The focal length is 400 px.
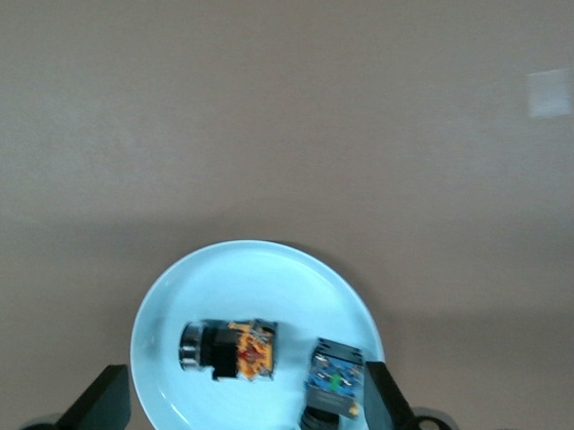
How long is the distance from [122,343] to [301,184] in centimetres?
19.3

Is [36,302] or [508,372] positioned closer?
[508,372]

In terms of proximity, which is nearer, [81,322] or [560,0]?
[560,0]

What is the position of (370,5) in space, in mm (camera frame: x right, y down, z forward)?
(57, -143, 275)

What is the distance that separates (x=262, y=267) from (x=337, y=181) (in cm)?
8.3

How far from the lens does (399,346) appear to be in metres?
0.291

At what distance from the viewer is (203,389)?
30.8cm

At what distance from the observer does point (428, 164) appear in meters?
0.279

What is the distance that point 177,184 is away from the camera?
0.301 meters

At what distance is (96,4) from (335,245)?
0.256m

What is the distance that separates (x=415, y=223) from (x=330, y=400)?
0.445 ft

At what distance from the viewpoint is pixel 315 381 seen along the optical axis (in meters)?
0.270

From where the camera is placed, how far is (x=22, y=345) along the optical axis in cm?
32.7

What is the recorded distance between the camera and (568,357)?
0.278 metres

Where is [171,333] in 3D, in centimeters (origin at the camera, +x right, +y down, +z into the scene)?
(-9.0, 9.2, 30.6)

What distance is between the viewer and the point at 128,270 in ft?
1.019

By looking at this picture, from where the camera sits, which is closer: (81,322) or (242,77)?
(242,77)

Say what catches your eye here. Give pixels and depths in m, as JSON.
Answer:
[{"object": "orange switch", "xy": [231, 348], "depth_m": 0.272}, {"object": "light blue plate", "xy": [251, 268], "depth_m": 0.295}]
